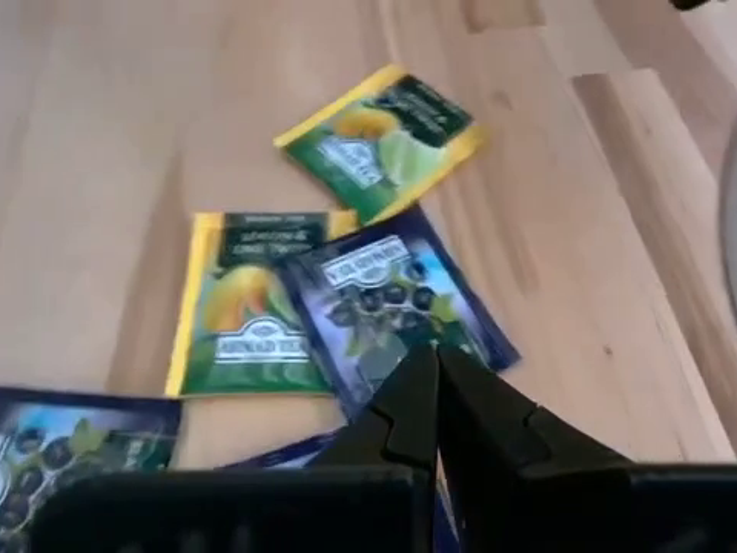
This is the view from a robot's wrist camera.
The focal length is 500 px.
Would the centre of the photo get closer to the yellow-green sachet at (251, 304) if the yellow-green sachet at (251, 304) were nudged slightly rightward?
yes
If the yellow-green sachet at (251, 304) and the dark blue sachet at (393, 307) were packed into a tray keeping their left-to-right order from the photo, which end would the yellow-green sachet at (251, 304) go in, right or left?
left
